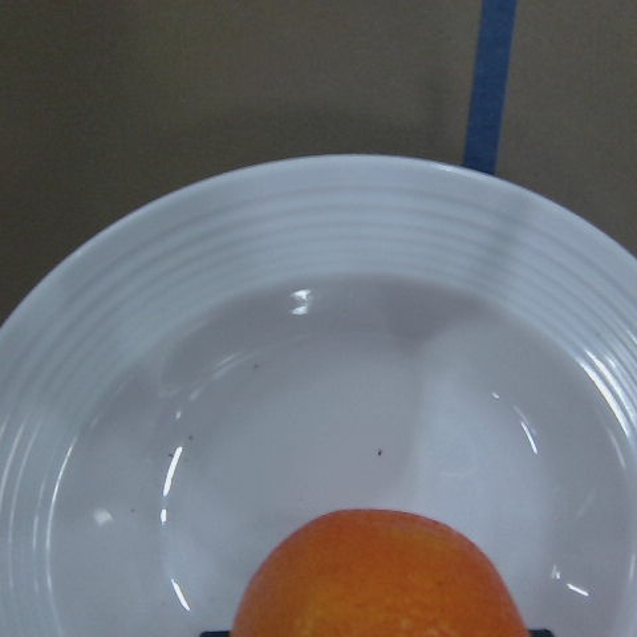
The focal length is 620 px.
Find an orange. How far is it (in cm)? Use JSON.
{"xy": [362, 571], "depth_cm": 12.1}
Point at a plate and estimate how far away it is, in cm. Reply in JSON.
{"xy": [300, 339], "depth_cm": 17.4}
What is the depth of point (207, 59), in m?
0.175
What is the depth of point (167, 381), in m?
0.170
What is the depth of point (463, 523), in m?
0.196
